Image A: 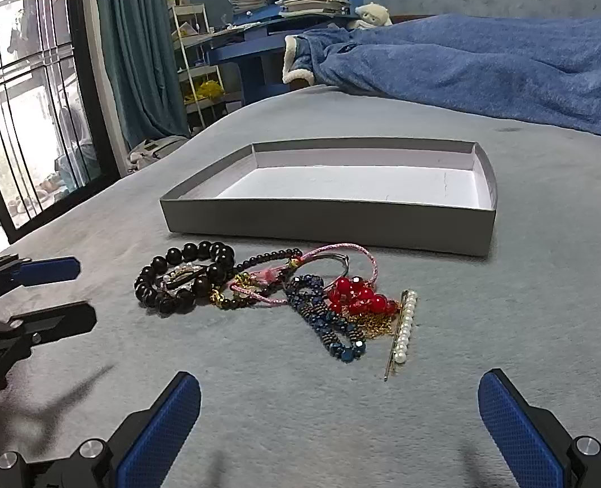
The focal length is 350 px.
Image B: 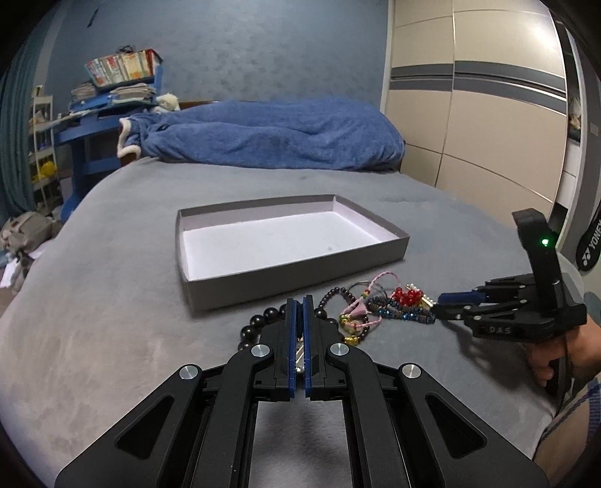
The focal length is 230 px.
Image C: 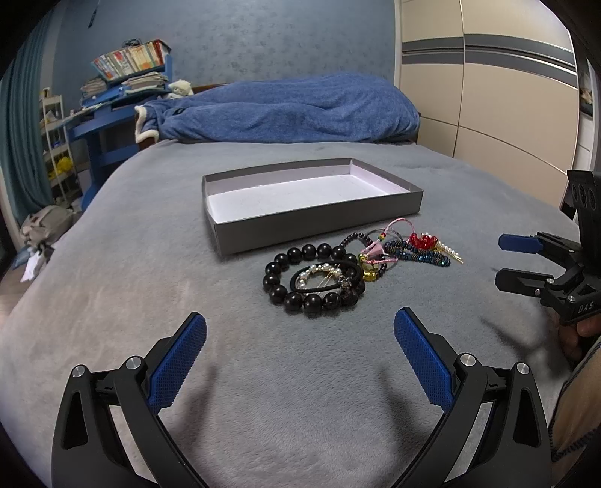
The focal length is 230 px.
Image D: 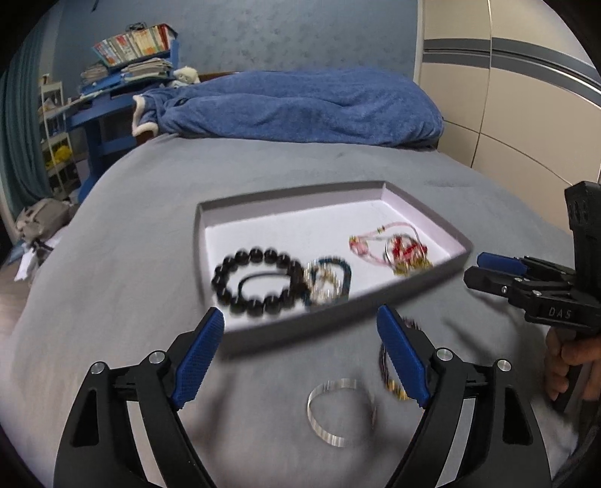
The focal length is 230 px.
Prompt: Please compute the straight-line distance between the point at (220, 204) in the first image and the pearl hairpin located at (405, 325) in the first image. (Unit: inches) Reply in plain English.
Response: They're about 7.0 inches apart.

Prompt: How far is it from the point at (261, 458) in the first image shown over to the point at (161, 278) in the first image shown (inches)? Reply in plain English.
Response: Around 6.8 inches, point to point.

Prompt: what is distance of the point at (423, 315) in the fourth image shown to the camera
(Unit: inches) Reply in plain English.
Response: About 7.4 inches from the camera.

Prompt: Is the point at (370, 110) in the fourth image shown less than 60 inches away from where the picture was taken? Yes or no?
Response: Yes

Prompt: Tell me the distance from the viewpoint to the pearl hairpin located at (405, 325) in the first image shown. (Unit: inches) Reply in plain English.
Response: 6.9 inches from the camera.

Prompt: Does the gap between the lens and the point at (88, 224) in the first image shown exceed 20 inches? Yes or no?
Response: No

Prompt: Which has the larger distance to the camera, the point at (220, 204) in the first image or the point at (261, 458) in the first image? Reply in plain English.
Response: My answer is the point at (220, 204) in the first image.

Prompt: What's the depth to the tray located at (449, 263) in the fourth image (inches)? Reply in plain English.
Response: I'd say 8.2 inches.

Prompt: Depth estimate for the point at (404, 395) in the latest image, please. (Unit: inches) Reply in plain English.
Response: 5.0 inches or so.

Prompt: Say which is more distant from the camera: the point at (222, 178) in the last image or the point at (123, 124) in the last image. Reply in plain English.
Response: The point at (123, 124) in the last image is further.

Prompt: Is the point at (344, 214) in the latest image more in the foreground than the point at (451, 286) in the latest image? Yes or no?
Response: No

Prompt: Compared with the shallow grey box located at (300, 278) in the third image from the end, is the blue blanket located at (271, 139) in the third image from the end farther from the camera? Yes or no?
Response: Yes

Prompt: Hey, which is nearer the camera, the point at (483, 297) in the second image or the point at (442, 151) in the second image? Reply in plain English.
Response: Going with the point at (483, 297) in the second image.

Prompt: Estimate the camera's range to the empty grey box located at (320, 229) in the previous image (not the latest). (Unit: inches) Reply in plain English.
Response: Estimated at 9.9 inches.

